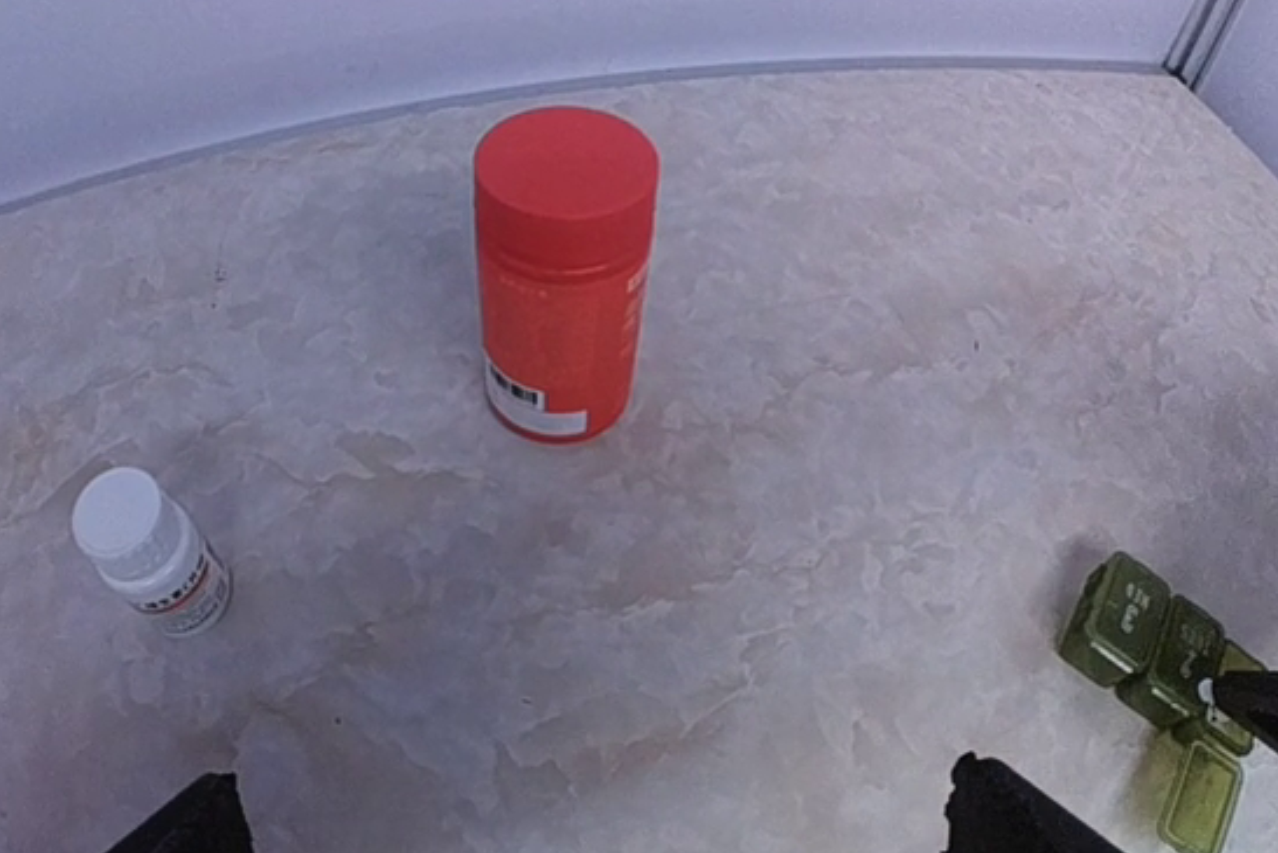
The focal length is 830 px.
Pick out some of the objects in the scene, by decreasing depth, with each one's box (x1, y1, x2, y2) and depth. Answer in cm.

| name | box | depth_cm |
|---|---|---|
| red plastic jar | [474, 108, 659, 444] | 21.0 |
| white pill bottle | [72, 467, 231, 638] | 19.9 |

